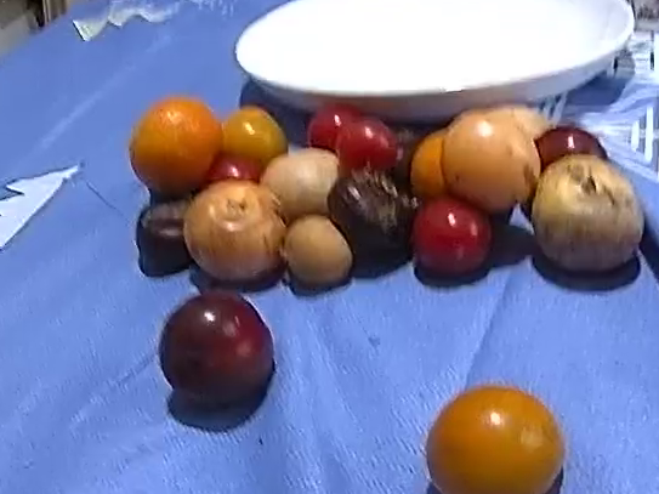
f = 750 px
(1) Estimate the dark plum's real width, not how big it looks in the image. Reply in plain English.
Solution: Looks like 0.04 meters.
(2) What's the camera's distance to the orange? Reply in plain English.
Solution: Maybe 0.20 meters.
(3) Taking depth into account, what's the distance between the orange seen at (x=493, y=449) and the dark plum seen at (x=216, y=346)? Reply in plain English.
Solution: My estimate is 0.11 meters.
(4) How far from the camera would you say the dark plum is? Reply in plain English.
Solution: Its depth is about 0.26 meters.
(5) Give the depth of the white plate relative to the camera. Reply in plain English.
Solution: It's about 0.49 meters away.
